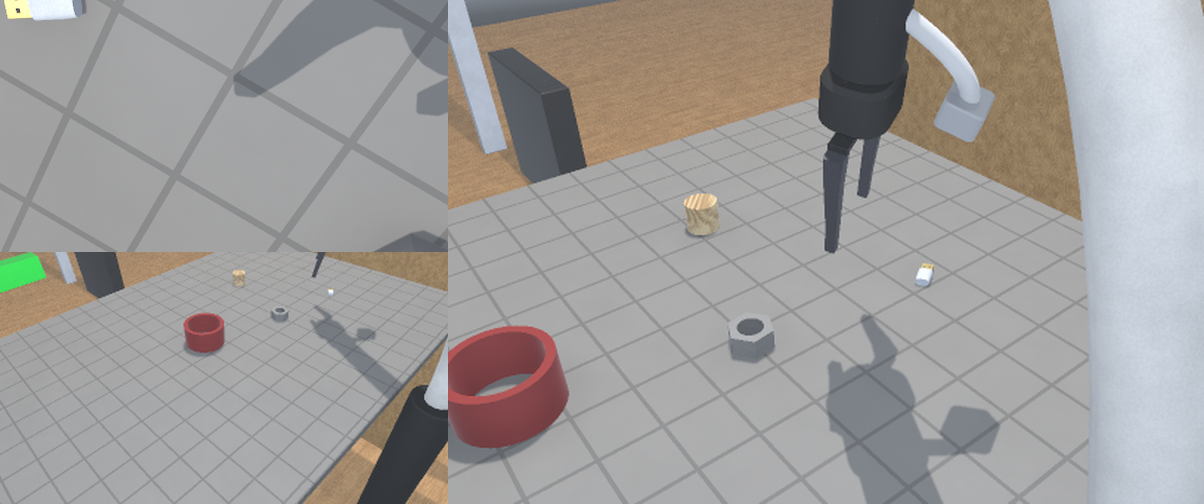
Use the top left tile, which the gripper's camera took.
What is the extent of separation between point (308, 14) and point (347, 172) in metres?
0.069

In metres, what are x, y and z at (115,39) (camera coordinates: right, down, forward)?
(-0.046, -0.036, 0.243)

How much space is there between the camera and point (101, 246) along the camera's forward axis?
0.287m

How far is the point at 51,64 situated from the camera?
25.3 centimetres

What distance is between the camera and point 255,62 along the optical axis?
0.772 feet

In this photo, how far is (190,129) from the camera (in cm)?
25.3

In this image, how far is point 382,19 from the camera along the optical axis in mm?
219

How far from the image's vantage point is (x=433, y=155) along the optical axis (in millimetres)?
236

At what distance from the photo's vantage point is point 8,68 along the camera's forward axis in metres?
0.259

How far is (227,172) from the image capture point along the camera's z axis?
257 millimetres

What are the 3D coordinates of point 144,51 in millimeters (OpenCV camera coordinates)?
(-33, -31, 243)

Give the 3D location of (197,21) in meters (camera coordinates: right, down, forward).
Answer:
(-0.011, -0.042, 0.233)

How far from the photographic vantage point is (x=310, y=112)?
23.9 centimetres
